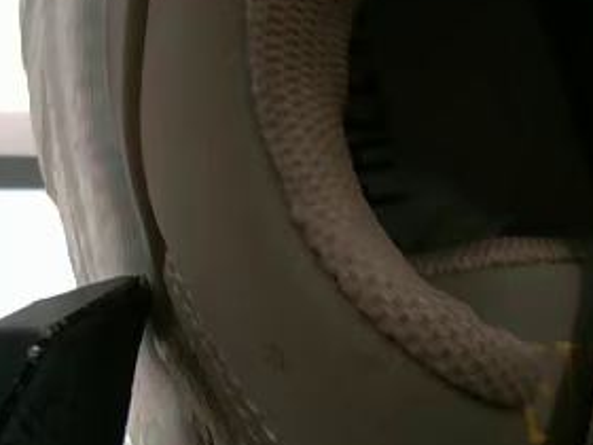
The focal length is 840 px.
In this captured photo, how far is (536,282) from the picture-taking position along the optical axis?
77mm

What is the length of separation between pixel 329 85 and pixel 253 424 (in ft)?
0.107

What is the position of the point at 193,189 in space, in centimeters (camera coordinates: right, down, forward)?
(-0.9, -0.3, 7.7)

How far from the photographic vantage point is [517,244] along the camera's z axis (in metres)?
0.079

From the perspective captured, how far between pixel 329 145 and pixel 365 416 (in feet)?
0.075

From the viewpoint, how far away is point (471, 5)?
0.309ft

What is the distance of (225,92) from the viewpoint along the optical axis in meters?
0.071

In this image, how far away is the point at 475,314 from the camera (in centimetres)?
6.9

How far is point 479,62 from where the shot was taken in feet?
0.310

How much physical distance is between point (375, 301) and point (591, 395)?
0.084 feet

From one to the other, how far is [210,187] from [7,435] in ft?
0.087

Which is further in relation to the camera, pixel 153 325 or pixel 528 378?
pixel 153 325

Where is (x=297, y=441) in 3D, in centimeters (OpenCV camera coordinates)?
(0.0, 2.0, 7.5)

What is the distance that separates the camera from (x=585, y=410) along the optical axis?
0.076m

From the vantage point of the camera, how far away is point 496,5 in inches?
3.71

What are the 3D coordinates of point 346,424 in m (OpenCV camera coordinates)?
(0.004, 0.017, 0.070)

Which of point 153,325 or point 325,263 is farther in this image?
point 153,325

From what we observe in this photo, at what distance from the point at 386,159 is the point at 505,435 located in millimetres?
35

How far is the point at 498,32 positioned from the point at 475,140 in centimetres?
1.3

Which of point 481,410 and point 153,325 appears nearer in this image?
point 481,410

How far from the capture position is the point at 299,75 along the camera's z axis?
0.070 meters
